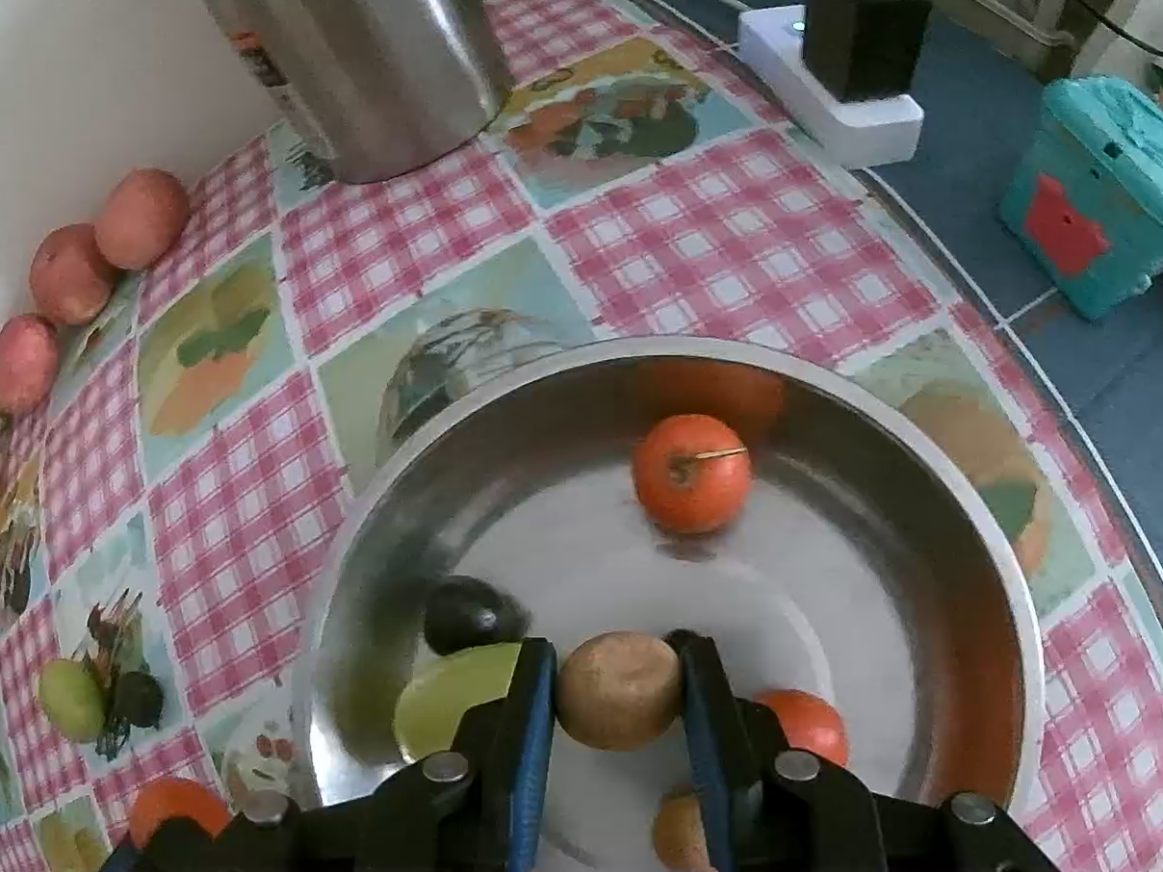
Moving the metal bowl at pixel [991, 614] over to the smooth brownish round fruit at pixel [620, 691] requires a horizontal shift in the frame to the left.
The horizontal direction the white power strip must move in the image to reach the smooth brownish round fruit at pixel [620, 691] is left.
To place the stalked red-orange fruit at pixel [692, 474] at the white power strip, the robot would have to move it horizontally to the right in the image.
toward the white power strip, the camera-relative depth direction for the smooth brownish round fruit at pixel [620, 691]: farther
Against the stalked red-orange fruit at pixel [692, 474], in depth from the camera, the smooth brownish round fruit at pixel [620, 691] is closer.
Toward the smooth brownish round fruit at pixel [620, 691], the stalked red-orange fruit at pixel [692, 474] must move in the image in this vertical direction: down.
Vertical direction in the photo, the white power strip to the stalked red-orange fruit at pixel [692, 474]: down.
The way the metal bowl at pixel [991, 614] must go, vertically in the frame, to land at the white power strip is up.
